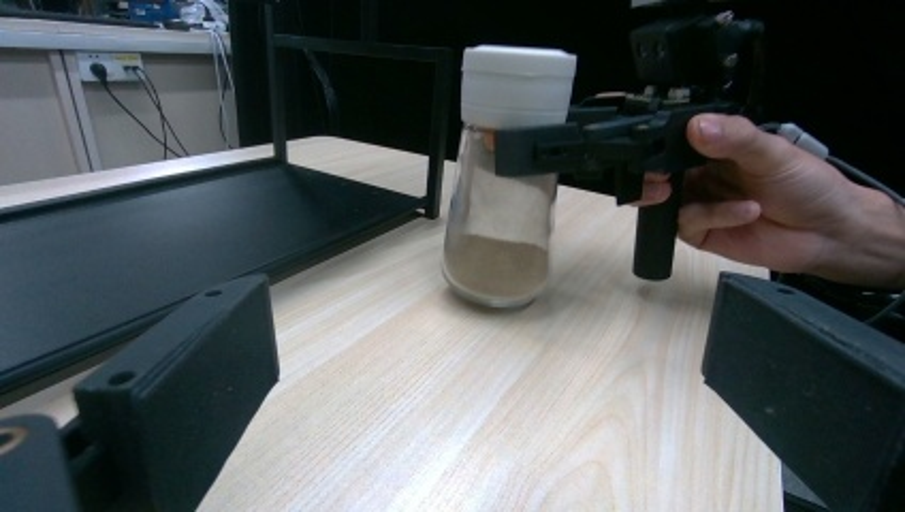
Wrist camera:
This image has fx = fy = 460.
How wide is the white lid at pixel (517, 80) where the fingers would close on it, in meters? Maybe 0.033 m.
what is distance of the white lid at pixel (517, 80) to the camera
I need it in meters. The white lid at pixel (517, 80) sits about 0.209 m away.
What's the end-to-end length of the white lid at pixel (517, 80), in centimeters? Probably 5.1 cm.
